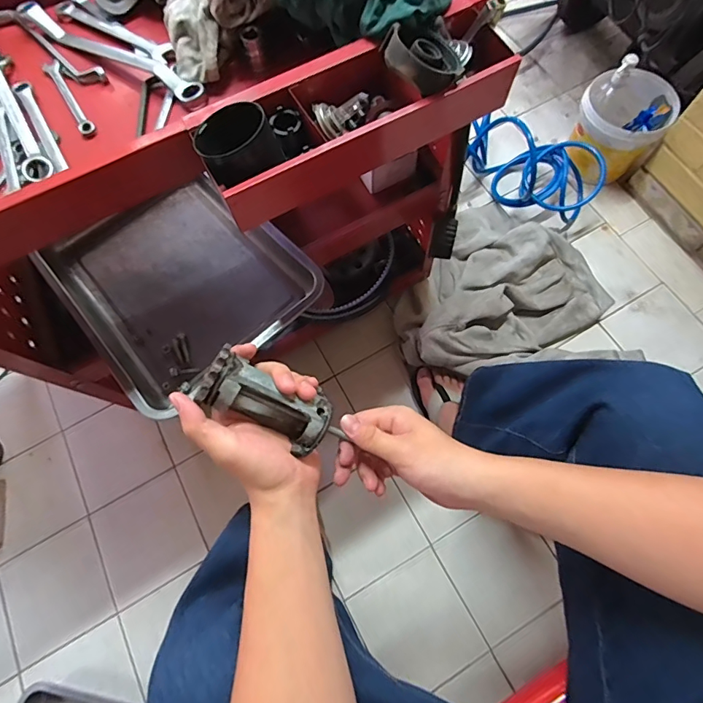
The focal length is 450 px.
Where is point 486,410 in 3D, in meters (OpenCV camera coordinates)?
(0.229, 0.096, 0.773)

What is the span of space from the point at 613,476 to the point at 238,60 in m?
0.551

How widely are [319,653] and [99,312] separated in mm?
529

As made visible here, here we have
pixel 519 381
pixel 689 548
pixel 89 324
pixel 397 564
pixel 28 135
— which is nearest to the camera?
pixel 689 548

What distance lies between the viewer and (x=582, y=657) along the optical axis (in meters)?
0.474

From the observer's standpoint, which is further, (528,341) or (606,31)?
(606,31)

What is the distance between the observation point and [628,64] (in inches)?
34.60

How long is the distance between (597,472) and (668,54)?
41.73 inches

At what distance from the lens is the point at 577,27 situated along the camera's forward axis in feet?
3.865

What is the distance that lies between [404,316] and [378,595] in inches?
21.87

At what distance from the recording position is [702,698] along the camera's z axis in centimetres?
38.7

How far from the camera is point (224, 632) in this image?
40.2 cm

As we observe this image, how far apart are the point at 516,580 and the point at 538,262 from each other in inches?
25.78

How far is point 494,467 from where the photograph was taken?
1.292 ft

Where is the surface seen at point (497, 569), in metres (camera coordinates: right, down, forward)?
(0.274, 0.404, 0.875)

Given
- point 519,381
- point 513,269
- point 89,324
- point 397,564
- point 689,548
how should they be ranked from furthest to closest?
point 513,269, point 397,564, point 519,381, point 89,324, point 689,548

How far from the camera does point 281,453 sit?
1.219 ft

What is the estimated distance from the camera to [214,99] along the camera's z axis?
45.4cm

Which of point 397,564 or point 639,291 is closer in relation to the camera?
point 397,564

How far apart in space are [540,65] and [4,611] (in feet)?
5.940

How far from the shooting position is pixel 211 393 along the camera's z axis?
1.145 ft

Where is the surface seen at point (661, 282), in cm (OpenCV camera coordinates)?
(71.5, -16.4, 102.7)

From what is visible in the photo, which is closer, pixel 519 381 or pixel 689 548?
pixel 689 548
